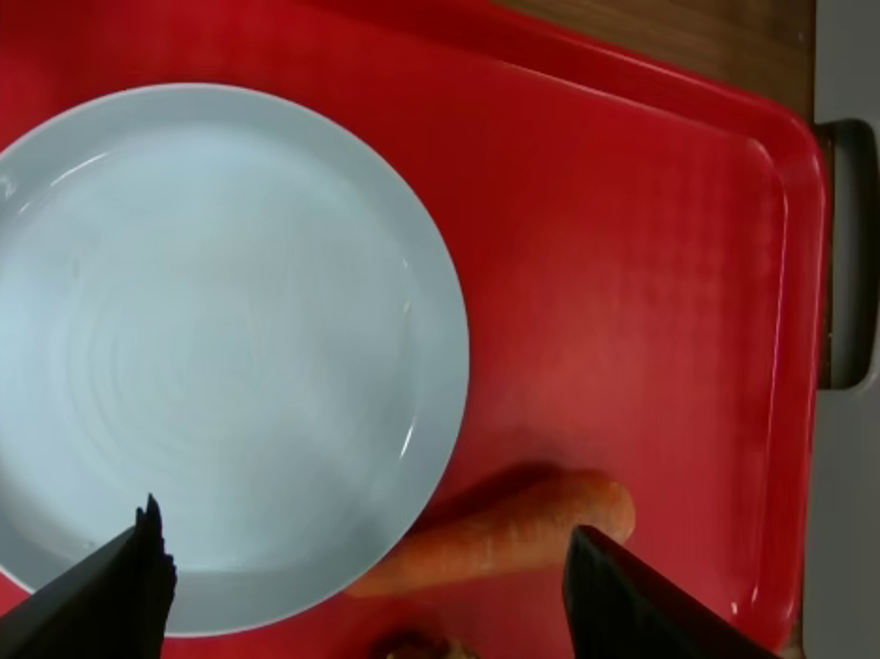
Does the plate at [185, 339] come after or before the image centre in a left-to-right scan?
Before.

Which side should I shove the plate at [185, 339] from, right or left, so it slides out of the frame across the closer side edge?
Right.

